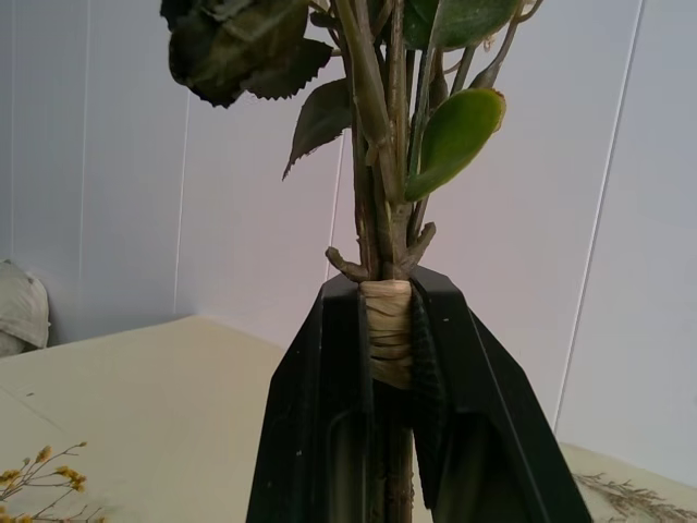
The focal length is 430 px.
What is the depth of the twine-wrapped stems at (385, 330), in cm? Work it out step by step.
Actual size ~ 1.9 cm
Edge pixels: (385, 280), (385, 382)
Apparent size = 382 - 280 = 102 px
Depth = focal length * actual size / apparent size = 430 * 1.9 / 102 = 8.0 cm
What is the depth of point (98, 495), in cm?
40.0
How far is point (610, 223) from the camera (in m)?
0.554
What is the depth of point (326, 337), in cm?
6.8
